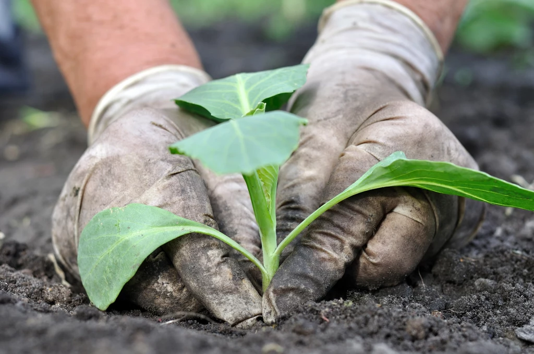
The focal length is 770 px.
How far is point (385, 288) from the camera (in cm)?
48.4
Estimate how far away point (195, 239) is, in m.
0.45
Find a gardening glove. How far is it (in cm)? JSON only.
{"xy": [168, 187], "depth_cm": 46.8}
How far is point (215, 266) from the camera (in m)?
0.45
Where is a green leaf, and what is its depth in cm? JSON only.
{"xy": [131, 245], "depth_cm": 43.7}
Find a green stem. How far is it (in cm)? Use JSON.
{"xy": [263, 227], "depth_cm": 44.6}
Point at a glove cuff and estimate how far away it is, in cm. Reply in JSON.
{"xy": [143, 94], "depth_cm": 59.5}
